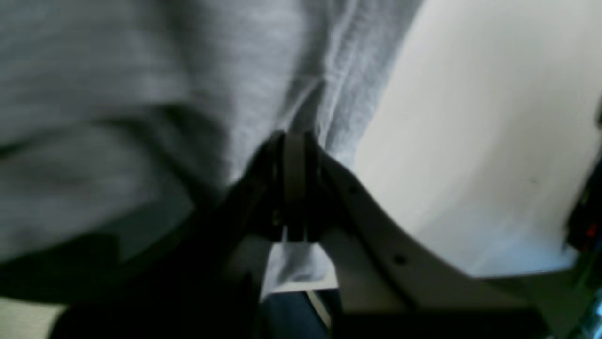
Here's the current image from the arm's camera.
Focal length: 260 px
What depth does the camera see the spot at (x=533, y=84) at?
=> 0.207 m
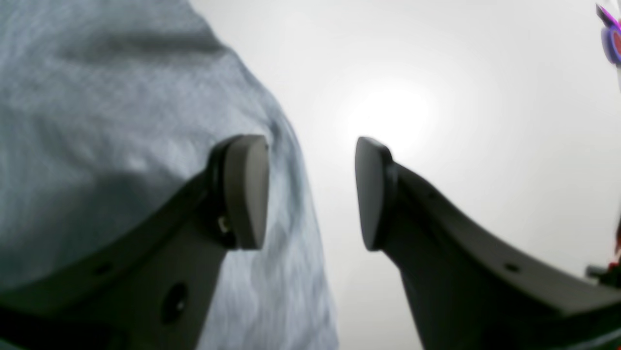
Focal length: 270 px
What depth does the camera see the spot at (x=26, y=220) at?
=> 0.148 m
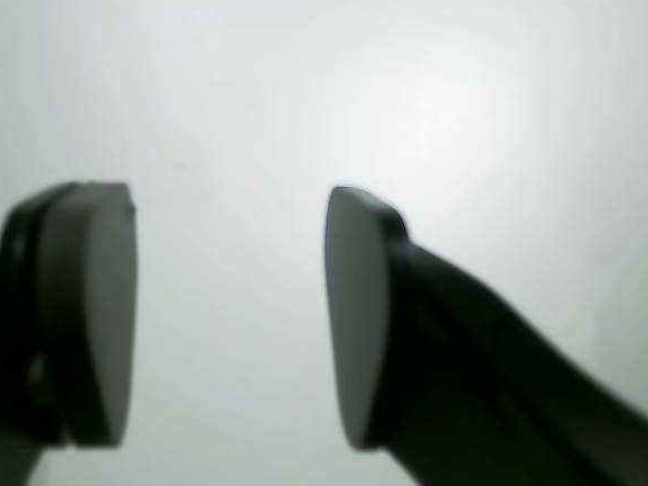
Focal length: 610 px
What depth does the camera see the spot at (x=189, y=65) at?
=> 0.319 m
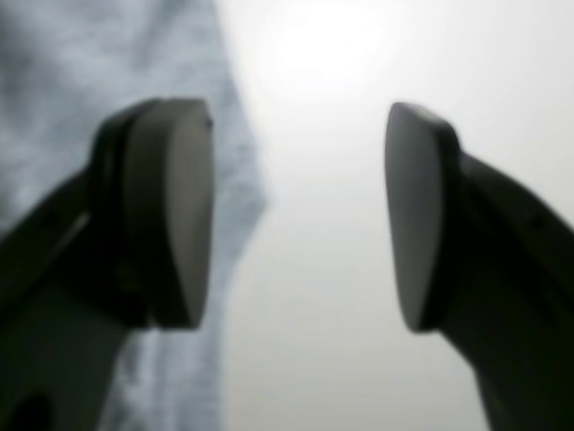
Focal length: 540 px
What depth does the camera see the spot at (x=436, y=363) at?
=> 0.318 m
